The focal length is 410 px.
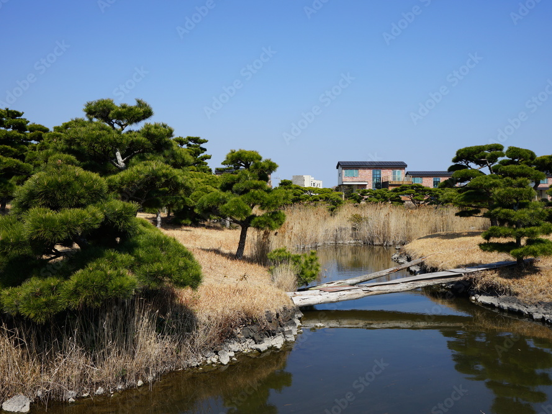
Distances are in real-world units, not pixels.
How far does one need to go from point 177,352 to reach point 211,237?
897 cm

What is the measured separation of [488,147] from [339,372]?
518 inches

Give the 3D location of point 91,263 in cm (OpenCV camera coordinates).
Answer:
(-193, 59, 429)

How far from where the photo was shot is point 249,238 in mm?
12835

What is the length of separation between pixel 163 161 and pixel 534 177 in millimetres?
9478

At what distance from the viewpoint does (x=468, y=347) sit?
6.68 metres

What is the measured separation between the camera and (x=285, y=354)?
6351 mm

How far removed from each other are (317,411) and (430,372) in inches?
77.4

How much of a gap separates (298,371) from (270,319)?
1.17 meters

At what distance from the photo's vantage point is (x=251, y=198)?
32.2 feet

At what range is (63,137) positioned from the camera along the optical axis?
6.65 m

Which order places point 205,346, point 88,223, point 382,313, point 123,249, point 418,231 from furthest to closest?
point 418,231
point 382,313
point 205,346
point 123,249
point 88,223

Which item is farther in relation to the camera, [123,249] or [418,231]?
[418,231]

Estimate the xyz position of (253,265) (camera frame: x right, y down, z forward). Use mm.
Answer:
(-546, 1439, 9999)

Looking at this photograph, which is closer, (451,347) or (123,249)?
(123,249)

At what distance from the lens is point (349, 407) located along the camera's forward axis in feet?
15.8

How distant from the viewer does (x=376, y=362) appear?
6114 millimetres

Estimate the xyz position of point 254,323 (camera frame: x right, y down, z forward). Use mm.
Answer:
(-338, 1856, 6554)

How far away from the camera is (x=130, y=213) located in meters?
4.67

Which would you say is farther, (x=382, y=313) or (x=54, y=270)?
(x=382, y=313)

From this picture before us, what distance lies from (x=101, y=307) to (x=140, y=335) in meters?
0.59

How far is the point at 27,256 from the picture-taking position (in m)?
4.50

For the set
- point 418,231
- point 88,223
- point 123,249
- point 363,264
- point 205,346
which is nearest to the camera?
point 88,223
